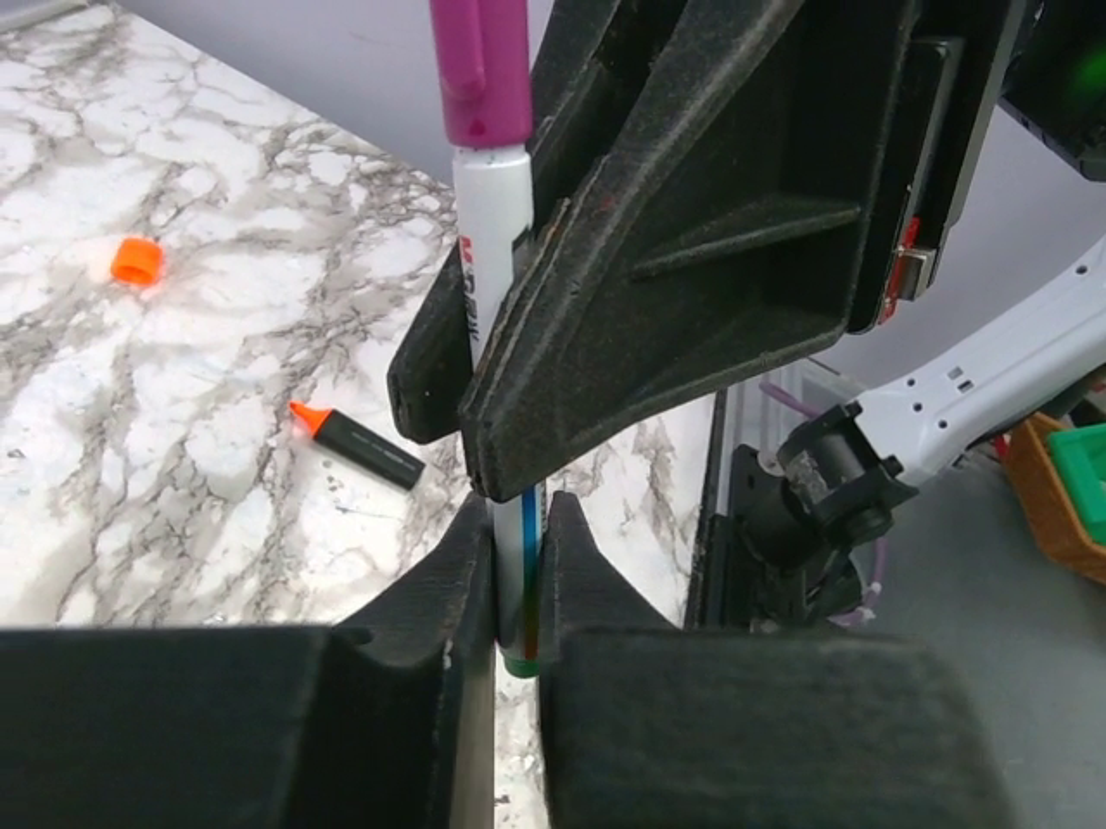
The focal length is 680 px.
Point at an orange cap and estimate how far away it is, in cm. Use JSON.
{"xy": [135, 263], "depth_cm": 46.6}
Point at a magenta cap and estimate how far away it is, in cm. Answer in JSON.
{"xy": [481, 42], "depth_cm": 7.2}
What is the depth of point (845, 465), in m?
0.45
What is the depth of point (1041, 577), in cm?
70.7
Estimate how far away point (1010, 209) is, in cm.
64.9
